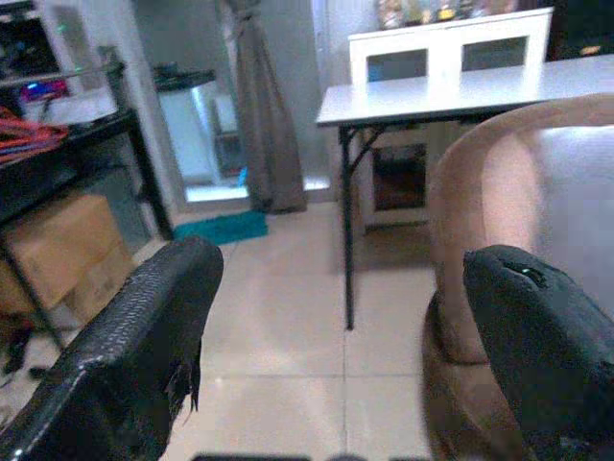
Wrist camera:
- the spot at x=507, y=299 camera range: 0.080 m
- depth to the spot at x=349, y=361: 1.143 m
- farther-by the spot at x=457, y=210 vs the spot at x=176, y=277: 0.583 m
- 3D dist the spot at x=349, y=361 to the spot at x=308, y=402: 0.176 m
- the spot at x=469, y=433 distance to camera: 0.618 m
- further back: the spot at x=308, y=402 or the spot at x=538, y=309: The spot at x=308, y=402
